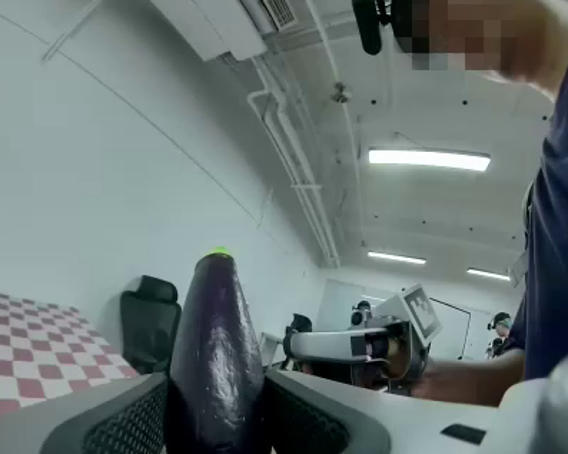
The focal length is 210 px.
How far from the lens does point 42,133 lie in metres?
0.58

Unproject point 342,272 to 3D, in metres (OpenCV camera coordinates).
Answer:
(1.531, 1.135, 5.640)

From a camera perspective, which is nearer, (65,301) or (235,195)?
(65,301)

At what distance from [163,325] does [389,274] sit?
17.996 feet

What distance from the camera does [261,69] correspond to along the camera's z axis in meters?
1.58

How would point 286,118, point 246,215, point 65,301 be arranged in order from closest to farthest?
point 65,301
point 286,118
point 246,215

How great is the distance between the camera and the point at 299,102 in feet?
8.40

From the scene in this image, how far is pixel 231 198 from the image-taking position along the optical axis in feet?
7.09

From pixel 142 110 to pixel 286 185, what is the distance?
8.517 feet

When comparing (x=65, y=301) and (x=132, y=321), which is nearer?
(x=65, y=301)

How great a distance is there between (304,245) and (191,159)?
10.718ft

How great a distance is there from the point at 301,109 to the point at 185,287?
243.5cm

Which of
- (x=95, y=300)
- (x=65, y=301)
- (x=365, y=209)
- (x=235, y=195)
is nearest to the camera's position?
(x=65, y=301)

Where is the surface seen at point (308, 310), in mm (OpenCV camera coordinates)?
(645, 1949, 5052)

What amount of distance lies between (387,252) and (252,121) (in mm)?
4718

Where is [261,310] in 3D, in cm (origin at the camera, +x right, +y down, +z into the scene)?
(-28.1, 114.9, 286.8)

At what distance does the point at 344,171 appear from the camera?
13.421 feet

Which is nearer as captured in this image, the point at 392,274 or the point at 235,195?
the point at 235,195

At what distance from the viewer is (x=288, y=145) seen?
2.45 meters

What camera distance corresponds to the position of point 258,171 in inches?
106.39

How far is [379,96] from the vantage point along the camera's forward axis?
2757mm

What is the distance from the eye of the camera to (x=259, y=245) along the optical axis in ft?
9.06

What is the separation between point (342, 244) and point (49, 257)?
5961mm
